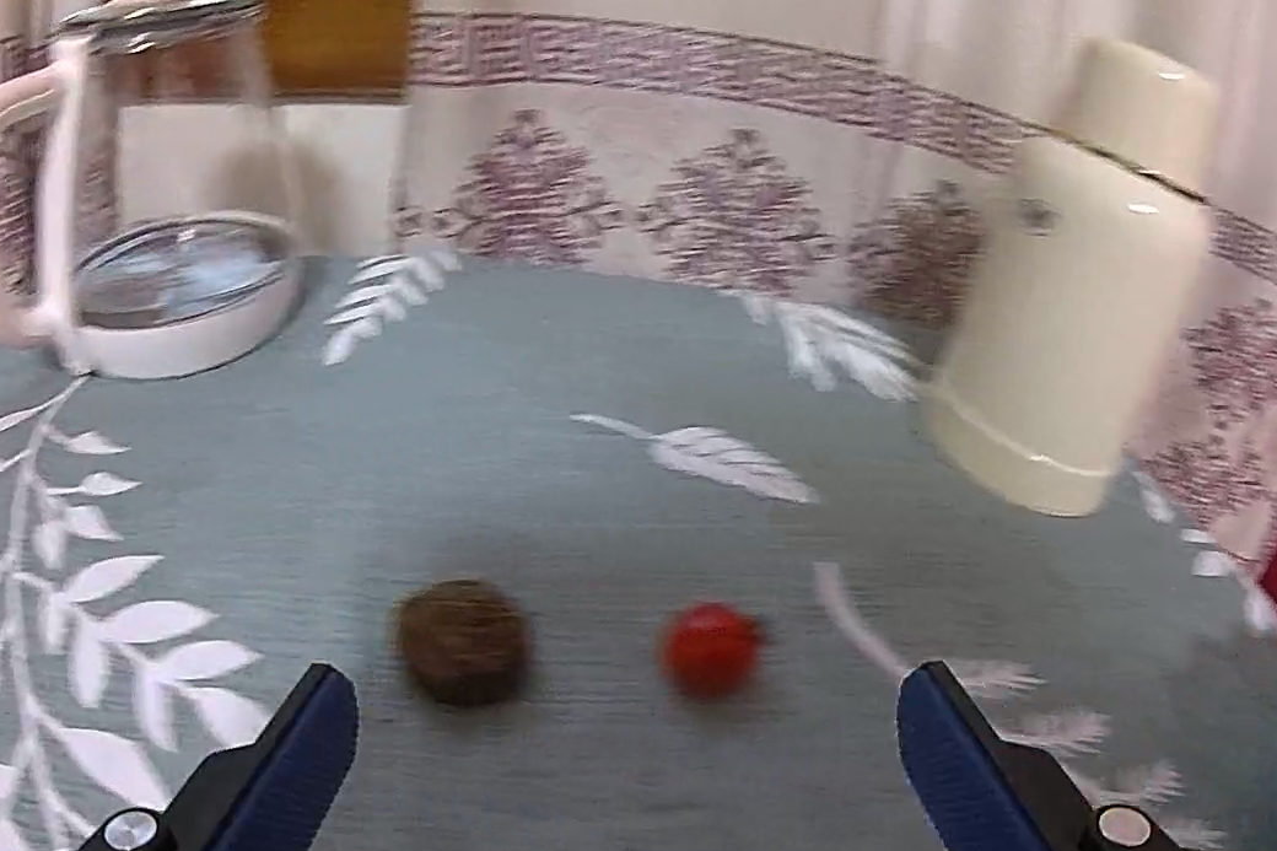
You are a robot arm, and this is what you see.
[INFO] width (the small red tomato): 2.9 cm.
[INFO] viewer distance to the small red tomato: 22.3 cm.
